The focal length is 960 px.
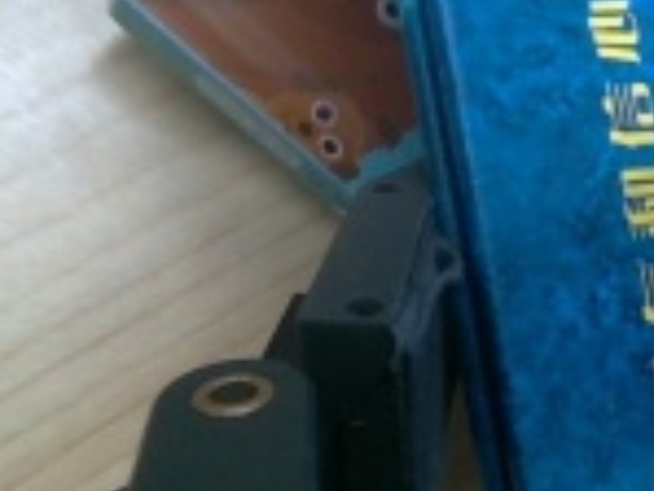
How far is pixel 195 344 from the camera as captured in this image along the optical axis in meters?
0.159

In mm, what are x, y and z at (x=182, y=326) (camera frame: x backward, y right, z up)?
(-159, -22, -13)

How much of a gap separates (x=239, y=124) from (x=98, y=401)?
0.161ft

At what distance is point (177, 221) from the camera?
0.530ft

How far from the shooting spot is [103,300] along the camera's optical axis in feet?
0.514

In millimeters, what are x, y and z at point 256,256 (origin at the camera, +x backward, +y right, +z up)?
(-164, -11, -2)

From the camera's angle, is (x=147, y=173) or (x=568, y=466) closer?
(x=568, y=466)

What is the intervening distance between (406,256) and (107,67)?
0.094 meters

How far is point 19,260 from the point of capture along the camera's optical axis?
154 millimetres

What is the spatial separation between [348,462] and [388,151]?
81mm

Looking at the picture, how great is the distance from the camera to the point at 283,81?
0.147 meters

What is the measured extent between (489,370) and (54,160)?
0.306 ft

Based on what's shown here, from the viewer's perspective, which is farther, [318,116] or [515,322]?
[318,116]

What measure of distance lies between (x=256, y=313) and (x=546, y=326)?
0.265 feet

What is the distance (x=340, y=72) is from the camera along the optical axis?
15.0cm

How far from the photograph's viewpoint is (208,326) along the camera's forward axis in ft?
0.526

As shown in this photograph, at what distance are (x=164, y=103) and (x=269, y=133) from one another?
0.022 m

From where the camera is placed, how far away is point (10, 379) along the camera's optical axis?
15.2 centimetres

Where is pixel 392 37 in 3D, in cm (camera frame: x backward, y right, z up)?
(-15.3, 1.1, 3.3)

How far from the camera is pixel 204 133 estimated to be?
0.540 feet
